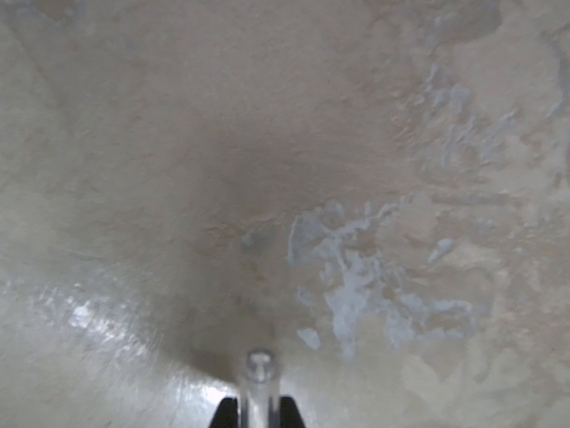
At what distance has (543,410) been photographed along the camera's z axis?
120 mm

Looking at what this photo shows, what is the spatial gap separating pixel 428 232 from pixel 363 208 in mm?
21

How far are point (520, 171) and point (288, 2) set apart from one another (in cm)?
7.9

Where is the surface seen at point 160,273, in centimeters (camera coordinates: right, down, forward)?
(-3.5, 1.6, 9.3)

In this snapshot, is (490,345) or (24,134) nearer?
(24,134)

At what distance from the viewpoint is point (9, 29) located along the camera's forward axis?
79 millimetres

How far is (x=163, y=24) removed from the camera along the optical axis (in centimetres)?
8.4

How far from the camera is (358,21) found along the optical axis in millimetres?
91

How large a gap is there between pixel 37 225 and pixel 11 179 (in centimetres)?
1.2

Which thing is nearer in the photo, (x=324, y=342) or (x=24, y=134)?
(x=24, y=134)

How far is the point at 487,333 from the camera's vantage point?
4.40 inches

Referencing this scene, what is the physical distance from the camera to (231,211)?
9.4 centimetres

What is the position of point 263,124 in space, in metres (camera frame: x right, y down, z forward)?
(-0.006, -0.022, 0.091)

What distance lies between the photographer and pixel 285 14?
8.8cm

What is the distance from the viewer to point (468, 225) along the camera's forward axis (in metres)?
0.105

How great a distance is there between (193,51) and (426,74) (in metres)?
0.061
